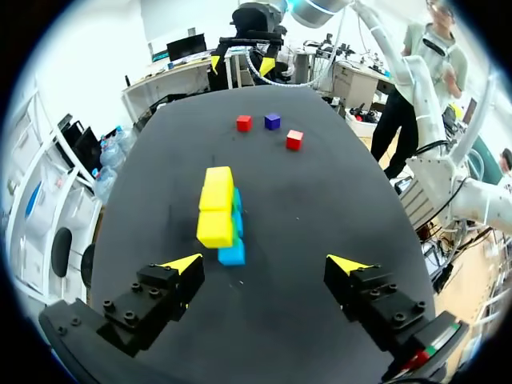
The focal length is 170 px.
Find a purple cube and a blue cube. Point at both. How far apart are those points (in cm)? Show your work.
Purple cube: at (273, 120), depth ~ 38.7 cm
Blue cube: at (232, 256), depth ~ 20.3 cm
Difference across the image ~ 27.1 cm
Depth difference = 38.7 - 20.3 = 18.4 cm
Distance = sqrt(difference across the image**2 + depth difference**2) = sqrt(27.1**2 + 18.4**2) = 32.8 cm
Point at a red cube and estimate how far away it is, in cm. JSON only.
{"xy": [294, 139], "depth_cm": 34.1}
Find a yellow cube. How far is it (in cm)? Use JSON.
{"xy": [214, 224], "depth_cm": 16.7}
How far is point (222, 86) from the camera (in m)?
1.985
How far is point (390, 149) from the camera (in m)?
1.512
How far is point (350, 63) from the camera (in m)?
1.390
